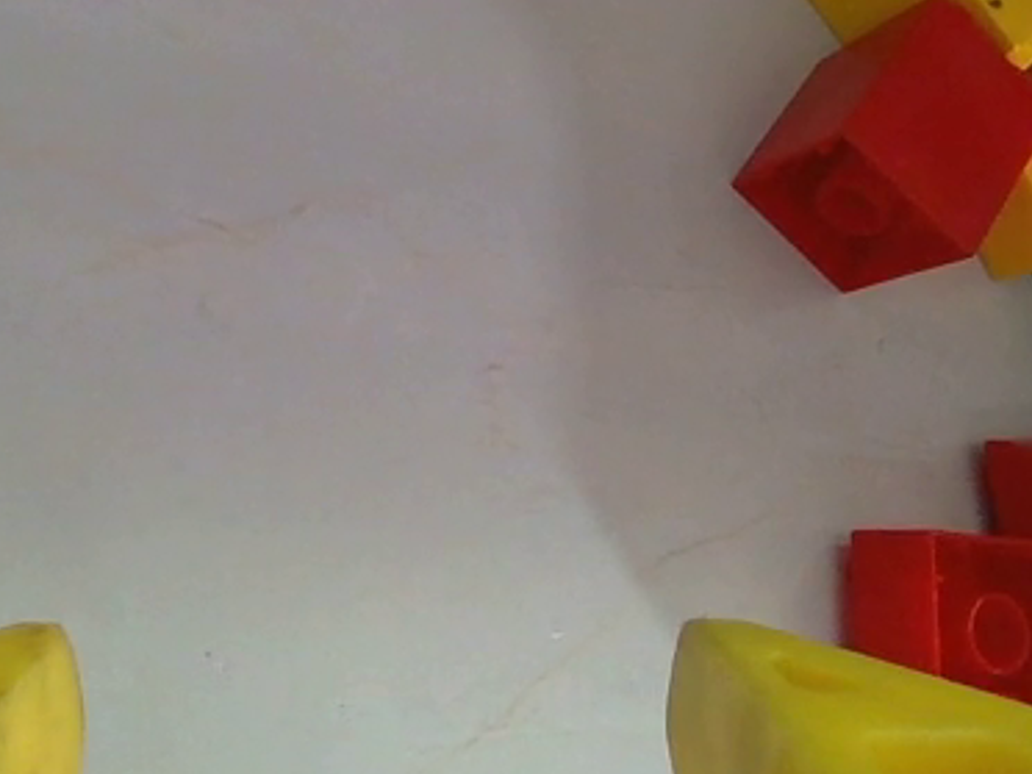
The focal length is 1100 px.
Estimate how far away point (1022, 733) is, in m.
0.07
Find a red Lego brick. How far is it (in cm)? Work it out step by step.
Position in the image: (900, 148)
Edge pixels: (803, 255), (1000, 51)
Span in the image = sqrt((1000 - 803)^2 + (255 - 51)^2) = 284 px
Actual span: about 4.9 cm
Distance from the camera = focal length * actual span / span in the image = 1100 * 4.9 / 284 = 19.0 cm
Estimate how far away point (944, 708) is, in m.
0.07
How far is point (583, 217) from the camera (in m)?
0.20
